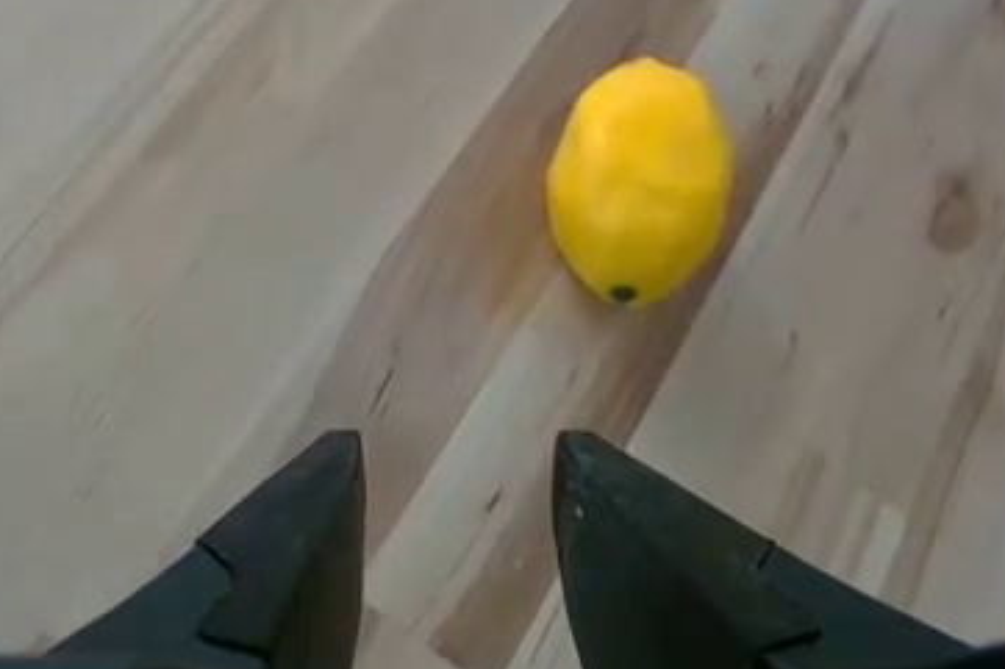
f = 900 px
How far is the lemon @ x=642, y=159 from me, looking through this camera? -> 0.228 m
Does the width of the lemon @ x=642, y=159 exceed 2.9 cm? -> yes
